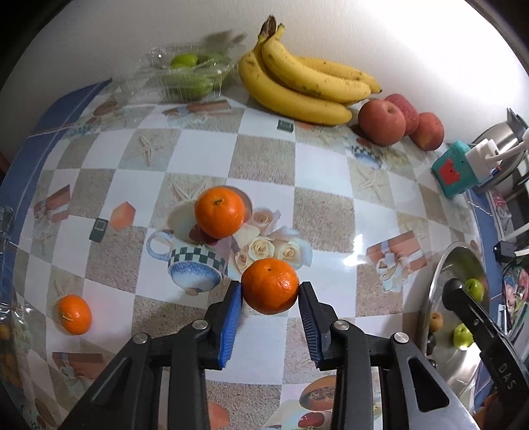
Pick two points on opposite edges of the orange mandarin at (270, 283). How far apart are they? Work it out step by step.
Physical span ≈ 3.5 cm
Endpoints: (266, 258), (275, 314)
Apparent span = √((275 - 266)² + (314 - 258)²) = 57 px
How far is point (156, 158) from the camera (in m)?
0.185
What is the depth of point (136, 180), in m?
0.174
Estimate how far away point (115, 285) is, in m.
0.140
